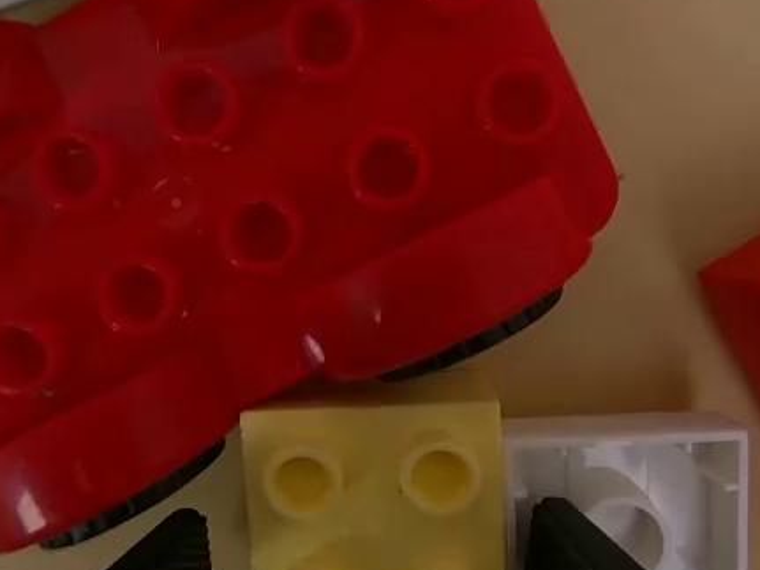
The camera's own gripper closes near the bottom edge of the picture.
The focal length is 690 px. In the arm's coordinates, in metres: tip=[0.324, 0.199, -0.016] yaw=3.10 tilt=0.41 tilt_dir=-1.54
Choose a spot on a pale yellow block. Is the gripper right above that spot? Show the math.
Pale yellow block: at (380, 540)
Spot straight below the gripper: (371, 542)
Offset right in the image ≈ 0.002 m
Offset up in the image ≈ 0.006 m
Image right, in the arm's axes = (cos(yaw), sin(yaw)) = (cos(3.10), sin(3.10)) = (-0.999, 0.042)
Image up, in the arm's axes = (-sin(yaw), cos(yaw)) = (-0.042, -0.999)
Move = offset right × image right + offset up × image up = 0.002 × (-0.999, 0.042) + 0.006 × (-0.042, -0.999) = (-0.002, -0.006) m
Goal = tip + move = (0.324, 0.199) + (-0.002, -0.006) = (0.322, 0.193) m
Length of the move = √((-0.002)² + (-0.006)²) = 0.006 m
Lined up (within 0.02 m)? 0.006 < 0.02, so yes
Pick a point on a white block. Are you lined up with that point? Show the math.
White block: at (722, 540)
Spot straight below the gripper: (371, 542)
Offset right in the image ≈ 0.049 m
Offset up in the image ≈ 0.000 m
Image right, in the arm's axes = (cos(yaw), sin(yaw)) = (cos(3.10), sin(3.10)) = (-0.999, 0.042)
Image up, in the arm's axes = (-sin(yaw), cos(yaw)) = (-0.042, -0.999)
Move = offset right × image right + offset up × image up = 0.049 × (-0.999, 0.042) + 0.000 × (-0.042, -0.999) = (-0.049, 0.002) m
Goal = tip + move = (0.324, 0.199) + (-0.049, 0.002) = (0.275, 0.201) m
Length of the move = √((-0.049)² + 0.002²) = 0.049 m
Lined up (within 0.02 m)? 0.049 ≥ 0.02, so no
